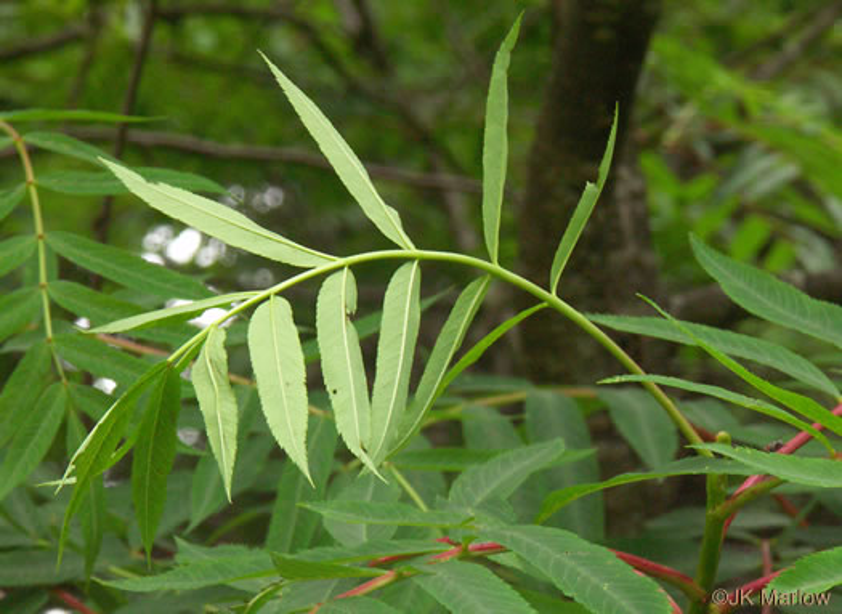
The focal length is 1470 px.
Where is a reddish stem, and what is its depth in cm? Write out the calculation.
Location: (663, 574)
Edges: (611, 550), (704, 593)
Span in the image = √((704 - 611)² + (593 - 550)²) = 102 px
Physical span ≈ 4.0 cm
Distance from the camera = focal length · physical span / span in the image = 1470 · 4.0 / 102 = 57.6 cm
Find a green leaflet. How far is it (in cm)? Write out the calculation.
Location: (496, 145)
Edges: (493, 260), (518, 16)
Span in the image = √((518 - 493)² + (260 - 16)²) = 245 px
Physical span ≈ 9.4 cm
Distance from the camera = focal length · physical span / span in the image = 1470 · 9.4 / 245 = 56.4 cm
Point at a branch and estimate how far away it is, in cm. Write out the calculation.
Location: (275, 157)
Edges: (72, 129), (477, 186)
Span in the image = √((477 - 72)² + (186 - 129)²) = 409 px
Physical span ≈ 33.3 cm
Distance from the camera = focal length · physical span / span in the image = 1470 · 33.3 / 409 = 119.7 cm
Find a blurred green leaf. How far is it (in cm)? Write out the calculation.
Location: (125, 268)
Edges: (47, 238), (207, 297)
Span in the image = √((207 - 47)² + (297 - 238)²) = 171 px
Physical span ≈ 7.5 cm
Distance from the camera = focal length · physical span / span in the image = 1470 · 7.5 / 171 = 64.5 cm
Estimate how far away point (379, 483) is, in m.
0.66
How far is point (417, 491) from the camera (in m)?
0.71
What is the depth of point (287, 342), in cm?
52.3
